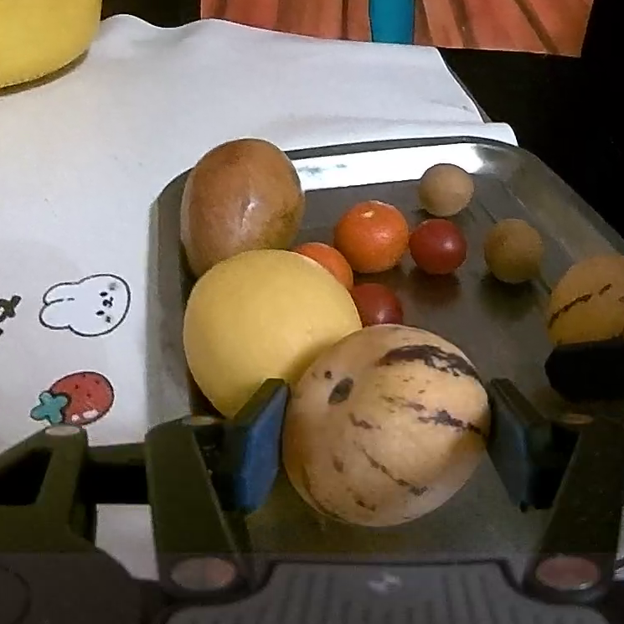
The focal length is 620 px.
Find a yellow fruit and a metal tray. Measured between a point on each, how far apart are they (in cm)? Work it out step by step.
Yellow fruit: at (261, 313), depth ≈ 17.5 cm
Metal tray: at (494, 321), depth ≈ 25.1 cm
Offset in the image plane ≈ 8.1 cm
Depth offset = 25.1 - 17.5 = 7.6 cm
Total distance = √(offset in the image plane² + depth offset²) = √(8.1² + 7.6²) = 11.1 cm
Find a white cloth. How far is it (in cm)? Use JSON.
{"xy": [28, 193], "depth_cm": 30.2}
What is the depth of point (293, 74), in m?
0.480
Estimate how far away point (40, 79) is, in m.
0.437
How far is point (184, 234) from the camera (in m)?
0.243
